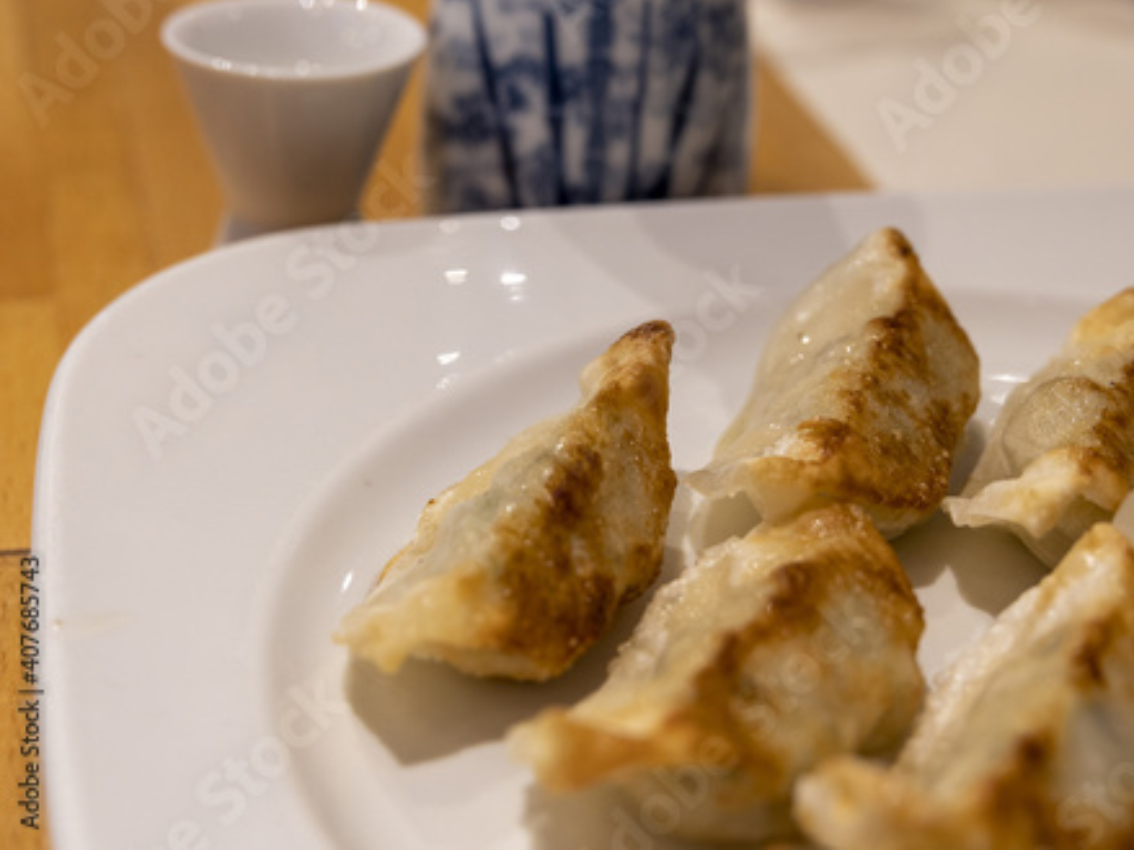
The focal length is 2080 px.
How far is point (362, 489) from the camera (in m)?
0.411
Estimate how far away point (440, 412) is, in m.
0.436
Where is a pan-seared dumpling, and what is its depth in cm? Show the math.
Position in the image: (750, 675)
Edge pixels: (554, 789), (905, 577)
Apparent size = sqrt((905 - 554)^2 + (789 - 577)^2) = 410 px
Physical size ≈ 6.8 cm
Distance = focal length * physical size / apparent size = 2080 * 6.8 / 410 = 34.5 cm
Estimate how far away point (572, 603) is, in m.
0.362
